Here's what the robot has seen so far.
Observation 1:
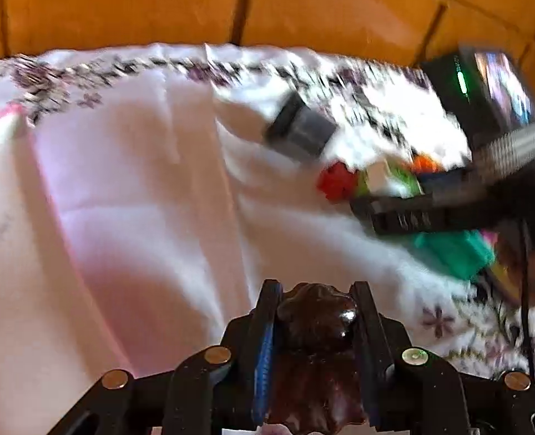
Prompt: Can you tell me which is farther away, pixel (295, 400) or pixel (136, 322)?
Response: pixel (136, 322)

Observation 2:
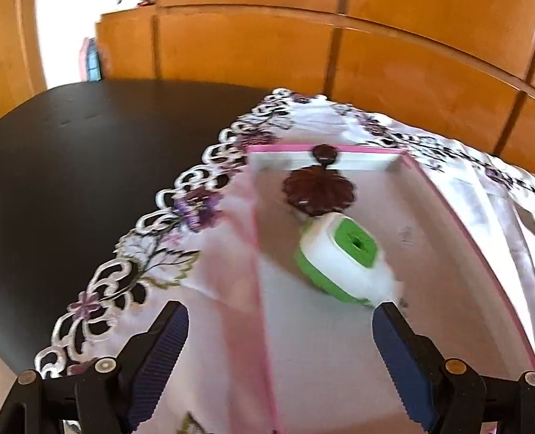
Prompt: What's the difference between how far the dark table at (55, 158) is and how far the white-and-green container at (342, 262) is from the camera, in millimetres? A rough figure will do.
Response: around 165 mm

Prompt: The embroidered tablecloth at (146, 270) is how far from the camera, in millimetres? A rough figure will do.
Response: around 216 mm

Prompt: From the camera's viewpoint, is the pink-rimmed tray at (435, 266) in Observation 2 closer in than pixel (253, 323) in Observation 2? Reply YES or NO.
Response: NO

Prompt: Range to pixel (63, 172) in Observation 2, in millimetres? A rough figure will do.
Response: around 314 mm

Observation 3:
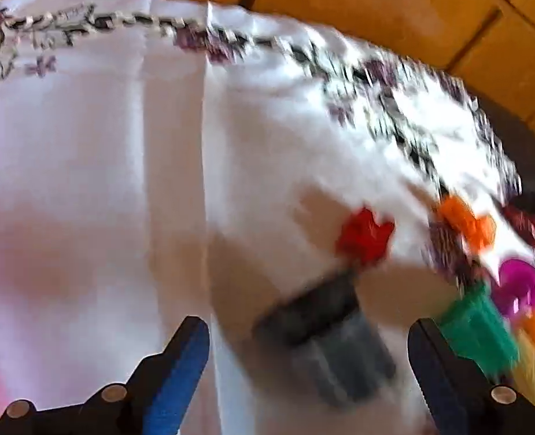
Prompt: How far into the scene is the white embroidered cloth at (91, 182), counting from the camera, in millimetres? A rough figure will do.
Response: around 184 mm

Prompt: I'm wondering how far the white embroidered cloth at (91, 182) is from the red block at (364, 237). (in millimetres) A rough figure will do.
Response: around 169 mm

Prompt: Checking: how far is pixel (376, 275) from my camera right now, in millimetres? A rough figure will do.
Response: around 222 mm

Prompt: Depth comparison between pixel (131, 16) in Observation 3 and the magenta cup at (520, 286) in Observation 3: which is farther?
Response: pixel (131, 16) in Observation 3

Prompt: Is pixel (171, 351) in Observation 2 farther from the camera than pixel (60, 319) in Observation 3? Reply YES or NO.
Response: NO

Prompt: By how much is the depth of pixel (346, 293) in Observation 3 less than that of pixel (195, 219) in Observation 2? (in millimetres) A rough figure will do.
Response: 88 mm

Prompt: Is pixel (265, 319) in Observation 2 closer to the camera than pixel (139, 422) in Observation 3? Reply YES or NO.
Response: NO

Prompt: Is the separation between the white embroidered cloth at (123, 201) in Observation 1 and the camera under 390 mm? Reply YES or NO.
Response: YES

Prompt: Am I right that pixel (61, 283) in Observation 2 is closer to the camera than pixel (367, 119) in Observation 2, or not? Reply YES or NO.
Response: YES

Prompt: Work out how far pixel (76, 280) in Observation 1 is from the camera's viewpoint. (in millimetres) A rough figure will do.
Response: around 182 mm

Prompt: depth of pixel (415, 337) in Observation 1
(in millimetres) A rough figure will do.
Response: around 207 mm

